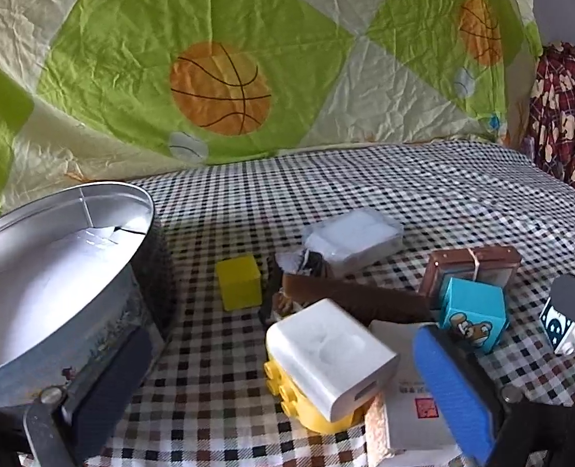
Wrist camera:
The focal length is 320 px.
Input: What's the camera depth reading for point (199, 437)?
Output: I'd estimate 13.1 cm.
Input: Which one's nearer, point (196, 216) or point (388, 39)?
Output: The nearer one is point (196, 216).
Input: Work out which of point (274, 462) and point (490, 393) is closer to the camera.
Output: It looks like point (490, 393) is nearer.
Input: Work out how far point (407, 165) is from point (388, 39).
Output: Around 23.2 cm, point to point.
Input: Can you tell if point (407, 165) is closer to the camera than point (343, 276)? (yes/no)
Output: no
